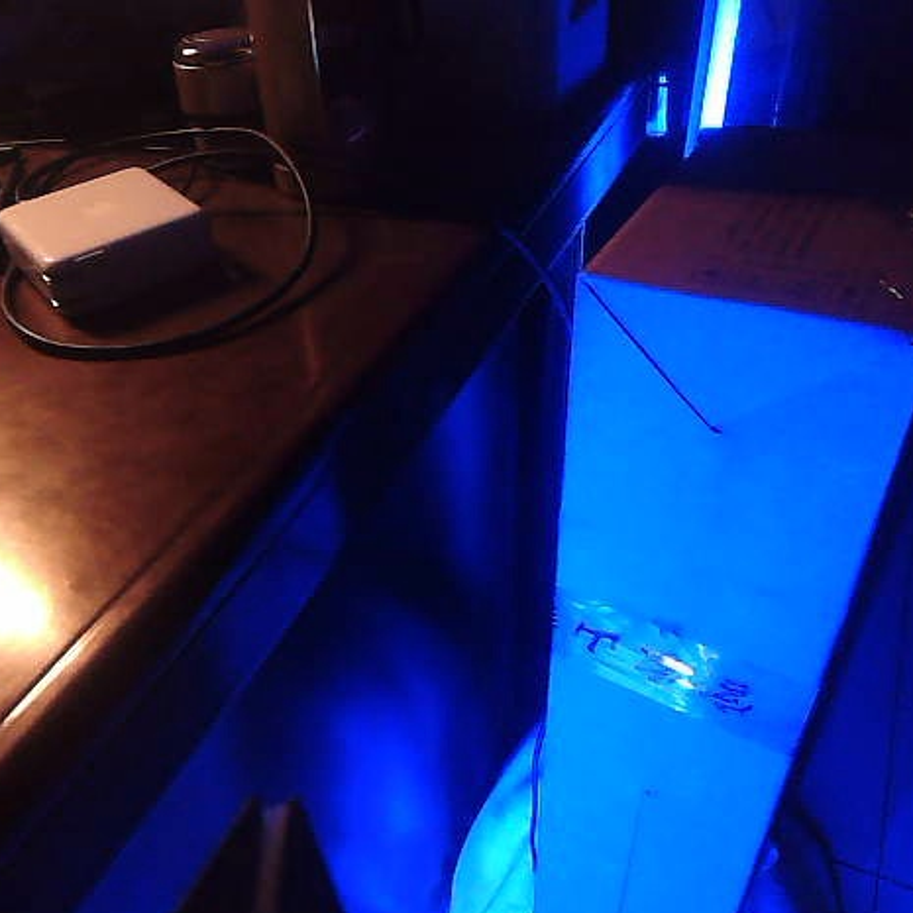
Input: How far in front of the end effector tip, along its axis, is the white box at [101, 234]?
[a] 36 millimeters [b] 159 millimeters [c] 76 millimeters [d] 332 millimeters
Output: [d]
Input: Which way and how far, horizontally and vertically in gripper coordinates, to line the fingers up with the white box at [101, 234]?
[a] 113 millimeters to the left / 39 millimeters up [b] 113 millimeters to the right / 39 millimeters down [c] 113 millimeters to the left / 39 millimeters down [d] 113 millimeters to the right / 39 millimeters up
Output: [c]
